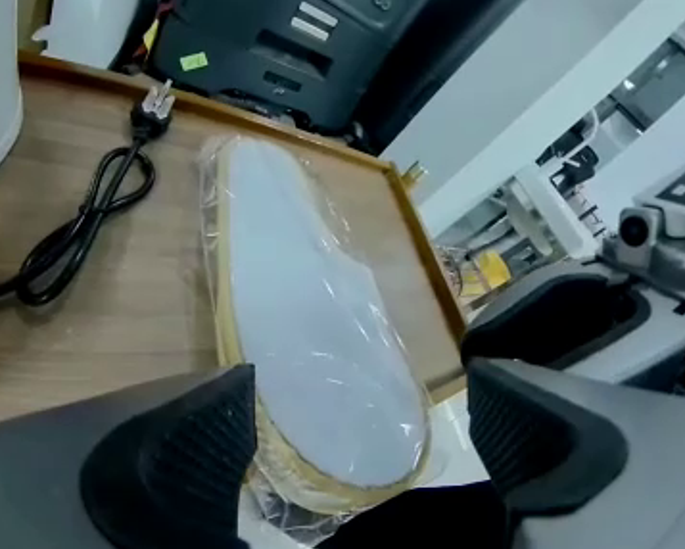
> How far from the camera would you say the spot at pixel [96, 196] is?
It's about 0.150 m away.
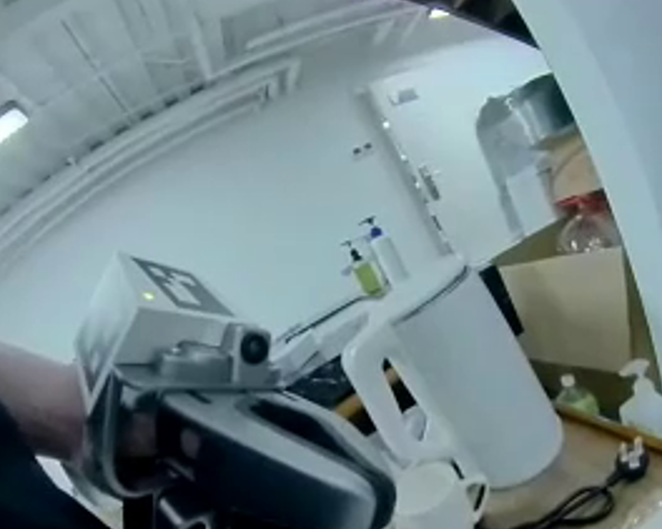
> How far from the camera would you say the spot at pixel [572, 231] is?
It's about 1.079 m away.
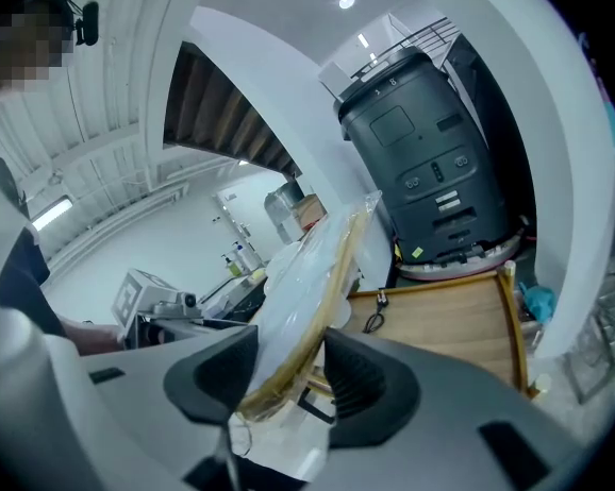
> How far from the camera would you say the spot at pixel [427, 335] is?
It's about 0.268 m away.
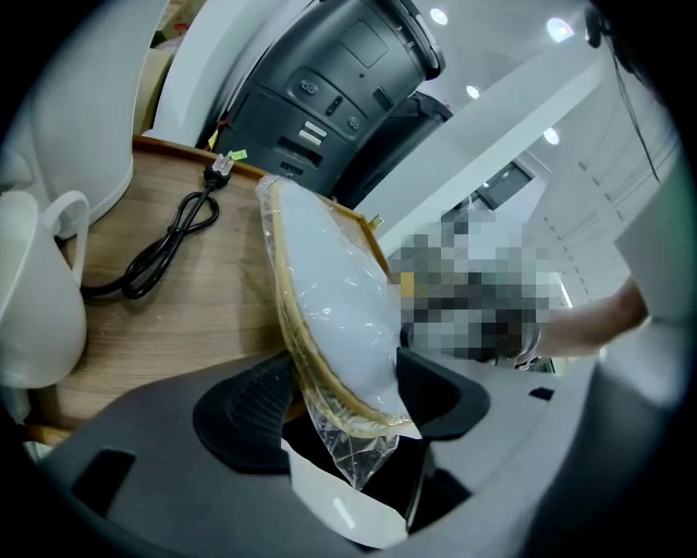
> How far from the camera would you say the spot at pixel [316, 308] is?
It's about 0.097 m away.
